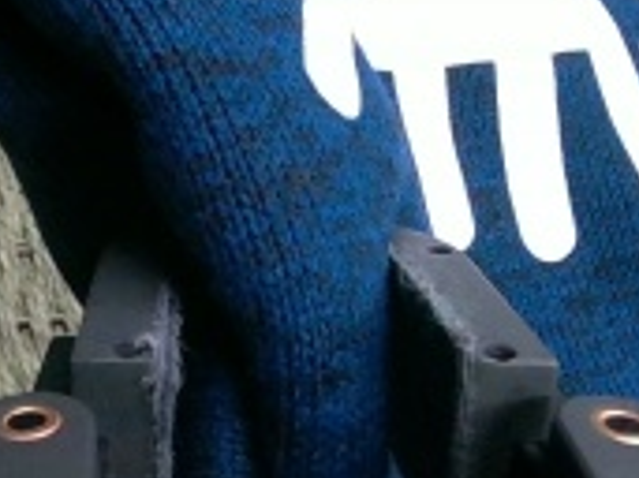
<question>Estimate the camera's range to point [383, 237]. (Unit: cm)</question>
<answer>9.6 cm</answer>
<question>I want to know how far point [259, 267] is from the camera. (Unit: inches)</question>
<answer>3.3 in</answer>
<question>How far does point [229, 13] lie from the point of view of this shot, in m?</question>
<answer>0.091 m</answer>
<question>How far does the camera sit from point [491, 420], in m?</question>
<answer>0.076 m</answer>
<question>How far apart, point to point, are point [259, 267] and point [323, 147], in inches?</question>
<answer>0.6 in</answer>
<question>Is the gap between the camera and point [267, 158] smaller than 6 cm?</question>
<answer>no</answer>
